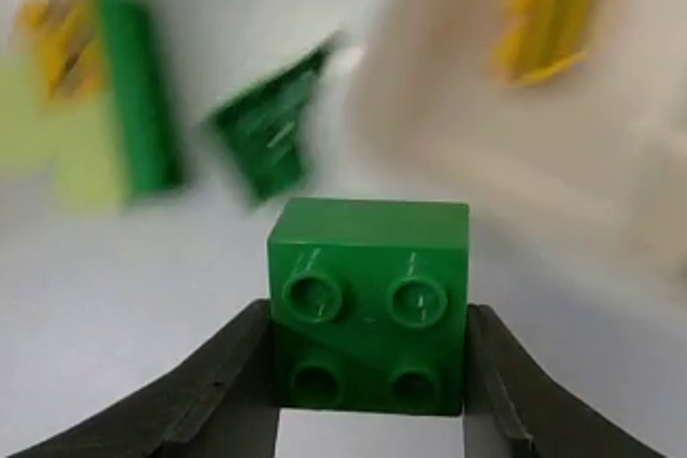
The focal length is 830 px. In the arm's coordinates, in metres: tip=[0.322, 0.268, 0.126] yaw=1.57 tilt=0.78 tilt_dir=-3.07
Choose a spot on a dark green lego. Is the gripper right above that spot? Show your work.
Dark green lego: at (368, 276)
Spot straight below the gripper: (370, 322)
Offset right in the image ~ 0.001 m
Offset up in the image ~ 0.011 m
Image right, in the arm's axes = (cos(yaw), sin(yaw)) = (cos(1.57), sin(1.57)) = (0.001, 1.000)
Image up, in the arm's axes = (-sin(yaw), cos(yaw)) = (-1.000, 0.001)
Move = offset right * image right + offset up * image up = 0.001 * (0.001, 1.000) + 0.011 * (-1.000, 0.001) = (-0.011, 0.001) m
Goal = tip + move = (0.322, 0.268) + (-0.011, 0.001) = (0.311, 0.269) m
Distance to move = sqrt((-0.011)**2 + 0.001**2) = 0.011 m
Lined up (within 0.02 m)? 0.011 < 0.02, so yes
